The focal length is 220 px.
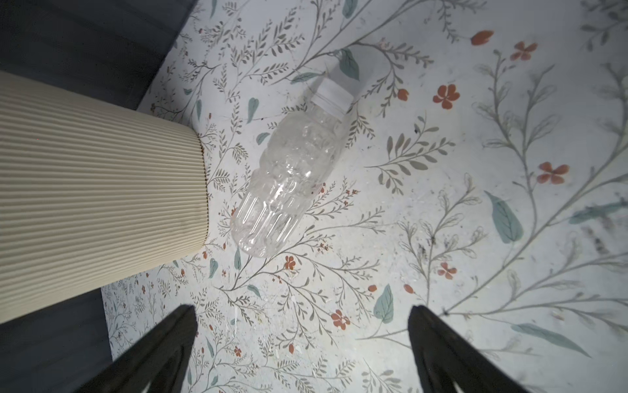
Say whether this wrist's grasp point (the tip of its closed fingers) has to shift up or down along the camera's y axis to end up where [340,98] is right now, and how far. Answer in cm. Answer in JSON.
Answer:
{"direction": "up", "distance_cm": 11.9}

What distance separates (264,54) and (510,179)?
0.27m

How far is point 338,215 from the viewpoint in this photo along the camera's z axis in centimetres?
21.7

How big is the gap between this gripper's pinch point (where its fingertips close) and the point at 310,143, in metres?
0.13

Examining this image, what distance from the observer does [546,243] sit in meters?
0.14

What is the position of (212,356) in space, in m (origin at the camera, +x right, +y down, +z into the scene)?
(-0.140, 0.238, 0.341)

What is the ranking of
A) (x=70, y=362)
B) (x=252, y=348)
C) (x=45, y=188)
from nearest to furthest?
(x=45, y=188) → (x=252, y=348) → (x=70, y=362)

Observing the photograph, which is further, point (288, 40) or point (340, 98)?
point (288, 40)

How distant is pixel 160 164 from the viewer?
282 millimetres

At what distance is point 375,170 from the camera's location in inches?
7.74

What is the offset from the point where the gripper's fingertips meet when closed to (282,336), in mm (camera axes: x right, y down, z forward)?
(-23, 110, 167)

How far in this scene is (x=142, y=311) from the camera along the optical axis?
477 mm

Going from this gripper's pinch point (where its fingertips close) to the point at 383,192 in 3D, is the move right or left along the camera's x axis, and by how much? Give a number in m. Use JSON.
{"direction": "right", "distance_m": 0.072}

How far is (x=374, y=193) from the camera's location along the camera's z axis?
0.20 metres

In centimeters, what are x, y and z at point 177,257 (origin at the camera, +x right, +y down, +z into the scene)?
(-17.6, 8.6, 31.0)

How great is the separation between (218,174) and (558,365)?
36.0 centimetres

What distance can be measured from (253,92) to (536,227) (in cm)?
28.8

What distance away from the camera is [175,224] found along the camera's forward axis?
0.29 metres

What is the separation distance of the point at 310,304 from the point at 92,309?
2.582 ft

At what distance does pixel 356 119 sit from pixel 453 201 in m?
0.10

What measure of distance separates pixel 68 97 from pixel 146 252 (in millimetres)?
173

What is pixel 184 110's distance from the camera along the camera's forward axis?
1.197ft

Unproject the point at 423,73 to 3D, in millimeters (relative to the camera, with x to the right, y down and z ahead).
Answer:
(95, -88, 174)

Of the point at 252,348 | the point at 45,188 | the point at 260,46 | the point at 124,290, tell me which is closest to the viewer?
the point at 45,188

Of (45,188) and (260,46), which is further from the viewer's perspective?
(260,46)

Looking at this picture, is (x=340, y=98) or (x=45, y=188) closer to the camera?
(x=340, y=98)

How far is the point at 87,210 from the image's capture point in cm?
21.5
